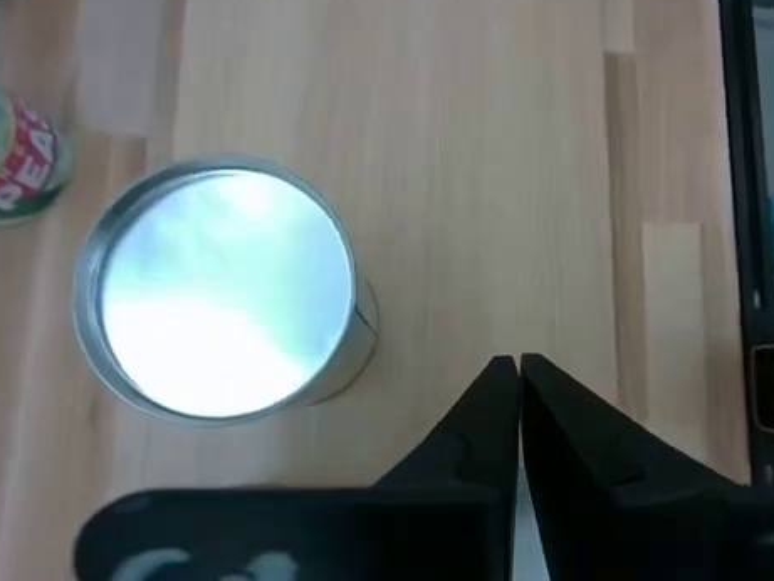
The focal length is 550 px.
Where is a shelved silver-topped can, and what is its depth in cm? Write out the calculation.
Location: (220, 291)
Edges: (77, 330), (352, 253)
Span in pixels = √((352 − 77)² + (330 − 253)²) = 286 px
True span ≈ 6.7 cm
Depth = focal length × true span ÷ span in pixels = 550 × 6.7 ÷ 286 = 12.9 cm
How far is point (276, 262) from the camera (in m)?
0.14
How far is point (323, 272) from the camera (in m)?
0.14
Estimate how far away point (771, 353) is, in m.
0.27
